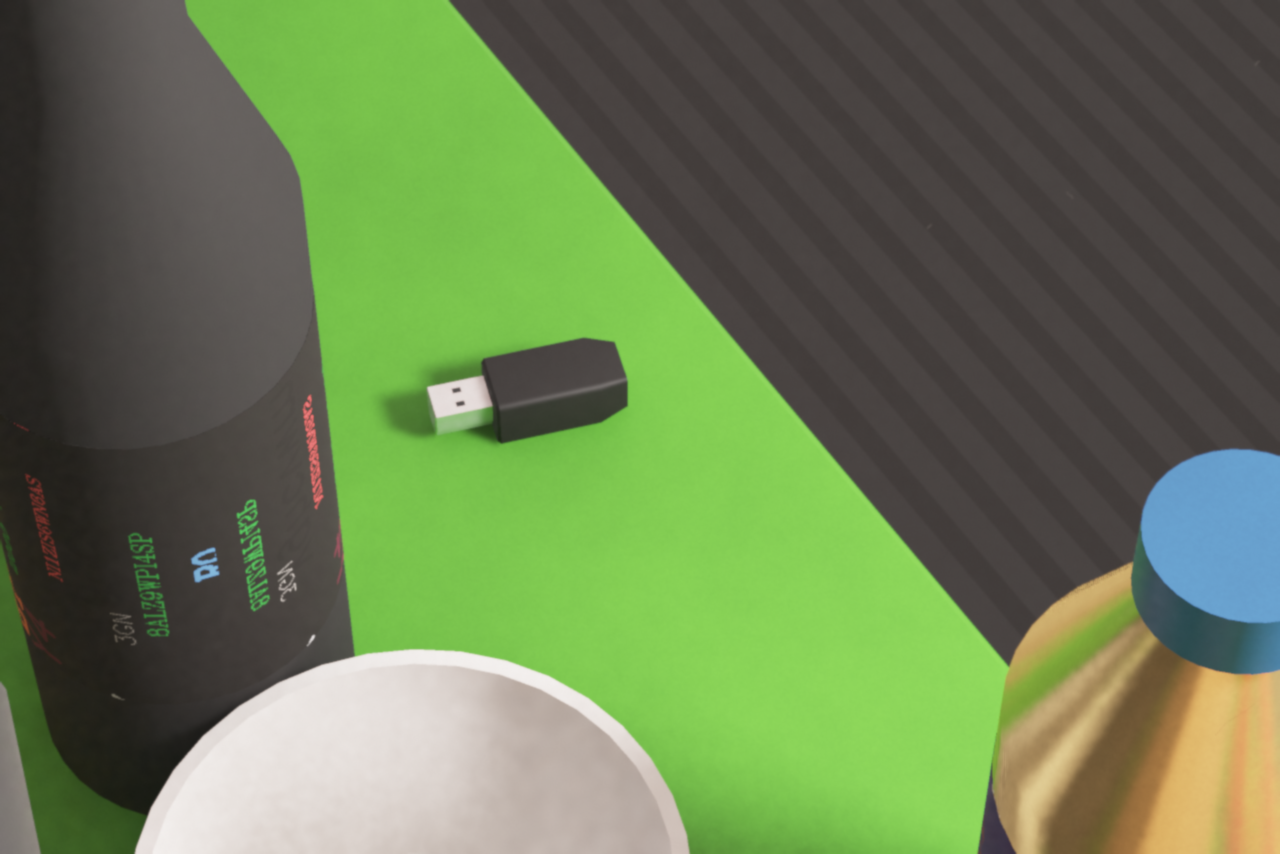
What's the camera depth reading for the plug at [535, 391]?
The distance between the lens and the plug at [535, 391] is 69 cm.
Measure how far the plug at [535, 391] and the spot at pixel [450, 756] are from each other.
The distance separating the plug at [535, 391] and the spot at pixel [450, 756] is roughly 9 cm.
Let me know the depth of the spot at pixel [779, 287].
The depth of the spot at pixel [779, 287] is 171 cm.
